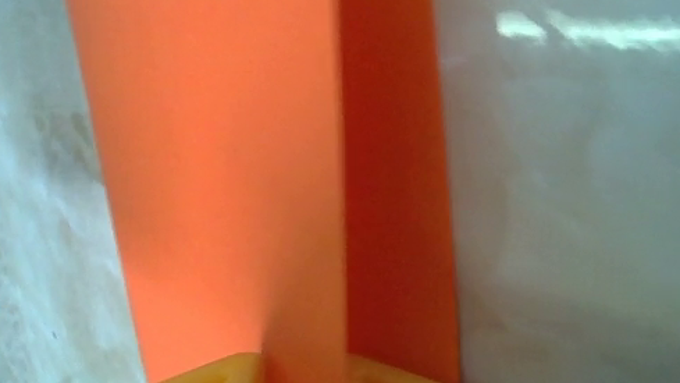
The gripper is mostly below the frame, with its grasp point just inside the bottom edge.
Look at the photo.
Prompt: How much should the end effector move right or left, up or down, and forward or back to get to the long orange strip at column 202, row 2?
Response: Left by 1.7 cm / up by 5.7 cm / forward by 3.3 cm

